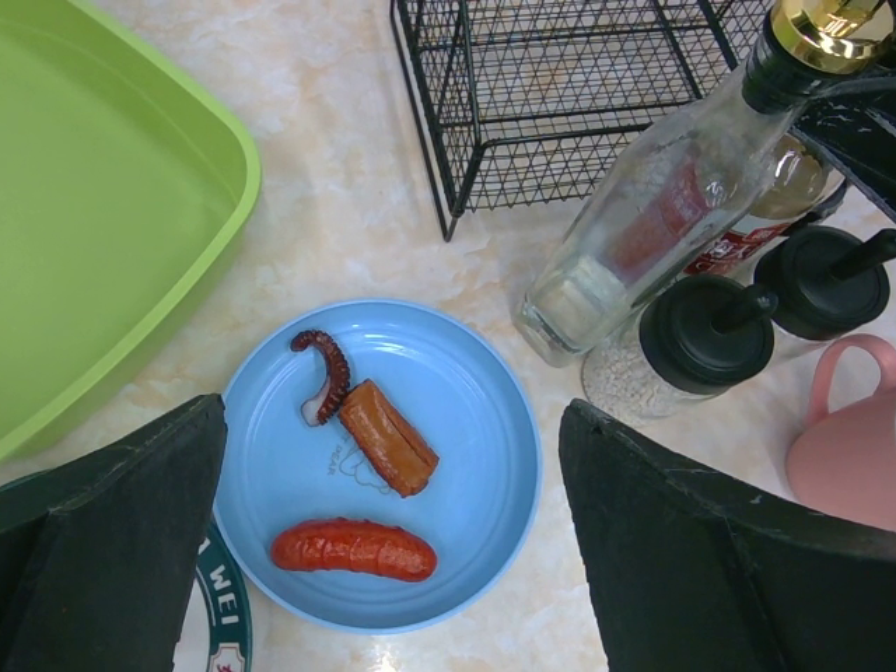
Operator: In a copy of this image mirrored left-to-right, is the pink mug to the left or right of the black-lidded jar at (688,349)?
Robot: left
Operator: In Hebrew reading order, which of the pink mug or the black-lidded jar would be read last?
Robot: the black-lidded jar
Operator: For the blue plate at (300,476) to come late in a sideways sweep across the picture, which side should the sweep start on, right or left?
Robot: right
